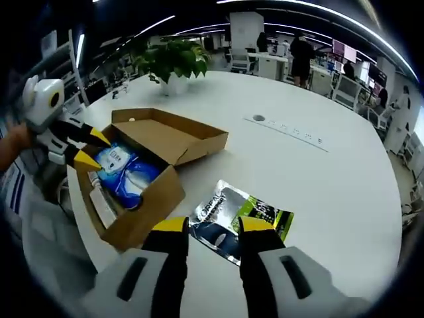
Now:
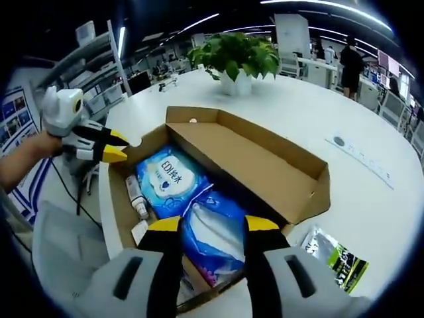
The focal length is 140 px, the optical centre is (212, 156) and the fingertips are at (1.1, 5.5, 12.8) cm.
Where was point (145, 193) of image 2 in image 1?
[99, 175]
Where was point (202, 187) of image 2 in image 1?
[131, 159]
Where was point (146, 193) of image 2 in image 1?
[100, 174]
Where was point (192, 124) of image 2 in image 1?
[131, 122]
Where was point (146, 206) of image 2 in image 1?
[100, 183]
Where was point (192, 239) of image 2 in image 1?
[124, 192]
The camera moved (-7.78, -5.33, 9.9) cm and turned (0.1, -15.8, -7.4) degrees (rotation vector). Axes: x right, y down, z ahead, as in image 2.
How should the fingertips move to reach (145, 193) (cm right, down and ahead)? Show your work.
In image 1: (99, 175)
Lens distortion: too large to triangulate
Estimated depth ≈ 23.3 cm
Right of the camera ≈ -12.5 cm
Down from the camera ≈ 6.9 cm
Offset = (right, down, depth) − fingertips = (-12.5, 6.9, 23.3) − (1.1, 5.5, 12.8) = (-13.6, 1.4, 10.5) cm
Would the fingertips close on that exact spot? no
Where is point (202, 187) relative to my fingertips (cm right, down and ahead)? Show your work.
In image 1: (131, 159)
Lens distortion: large, but it mostly cancels out here
With the camera's turn undone = (131, 159) rotated by (-0.1, 15.8, 7.4) degrees = (177, 152)
Disparity in y = 152 − 187 = -35 px
Pixels from centre = 152 − 156 = -4 px
Depth = (focal length × move down − pixels from centre × move ahead) / disparity = (140 × (-5.33) − (-4) × 9.9) / (-35) = (-746.2 − (-39.6)) / (-35) = -706.6 / (-35) = 20.2 cm
Right of the camera = (x − centre x) × depth / focal length = (202 − 212) × 20.2 / 140 = -1.4 cm
Down from the camera = (y − centre y) × depth / focal length = (187 − 156) × 20.2 / 140 = 4.5 cm
Offset = (right, down, depth) − fingertips = (-1.4, 4.5, 20.2) − (1.1, 5.5, 12.8) = (-2.5, -1.0, 7.4) cm
Would the fingertips close on that exact spot? no
